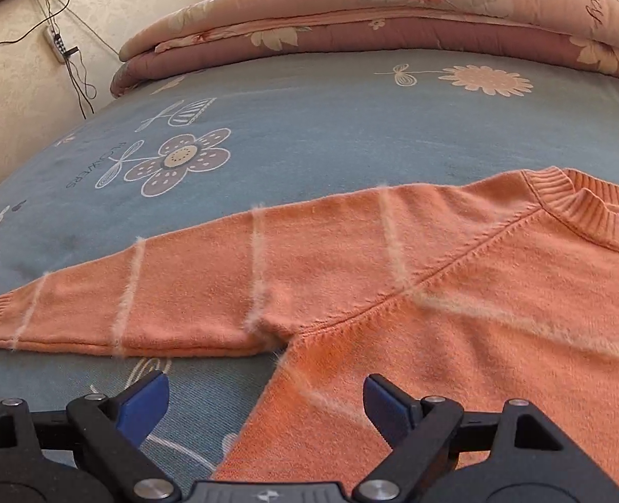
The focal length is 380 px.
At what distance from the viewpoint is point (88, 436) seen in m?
0.064

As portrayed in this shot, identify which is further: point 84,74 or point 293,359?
point 84,74

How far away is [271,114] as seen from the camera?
53.2cm

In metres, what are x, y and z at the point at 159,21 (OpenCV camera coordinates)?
(-0.432, -0.725, 0.963)

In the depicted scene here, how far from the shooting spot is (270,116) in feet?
1.732

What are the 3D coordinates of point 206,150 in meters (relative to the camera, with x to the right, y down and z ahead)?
(-0.133, -0.137, 0.486)

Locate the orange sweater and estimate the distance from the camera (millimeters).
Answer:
(459, 297), 228 millimeters

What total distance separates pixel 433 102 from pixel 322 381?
401 mm

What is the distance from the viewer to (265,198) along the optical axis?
1.183ft

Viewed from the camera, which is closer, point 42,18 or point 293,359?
point 293,359

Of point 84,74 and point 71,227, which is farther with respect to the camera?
point 84,74

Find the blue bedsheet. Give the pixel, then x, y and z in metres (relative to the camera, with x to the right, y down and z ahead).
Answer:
(331,133), at (0.028, -0.139, 0.438)

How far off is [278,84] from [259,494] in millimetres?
689

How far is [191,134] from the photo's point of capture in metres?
0.559

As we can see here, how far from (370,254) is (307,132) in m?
0.239

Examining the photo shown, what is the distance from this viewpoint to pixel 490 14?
55.4 centimetres

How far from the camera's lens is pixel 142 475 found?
54 mm

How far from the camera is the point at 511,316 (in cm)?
20.8

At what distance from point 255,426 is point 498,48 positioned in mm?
753
